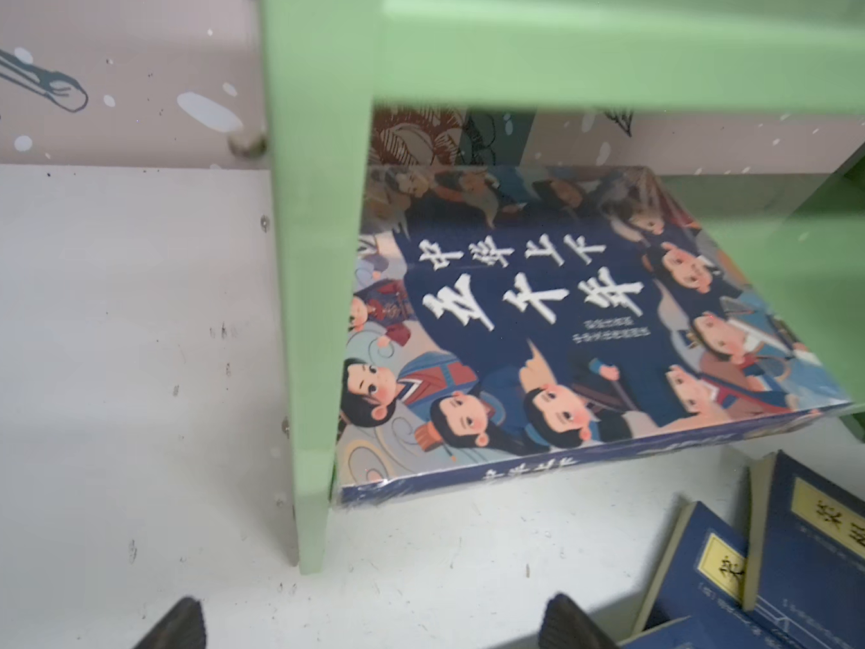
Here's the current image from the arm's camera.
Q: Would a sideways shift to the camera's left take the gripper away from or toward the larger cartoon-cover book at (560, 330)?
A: away from
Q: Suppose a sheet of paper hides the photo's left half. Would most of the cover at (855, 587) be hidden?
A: no
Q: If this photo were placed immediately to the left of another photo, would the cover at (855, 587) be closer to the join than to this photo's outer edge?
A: yes
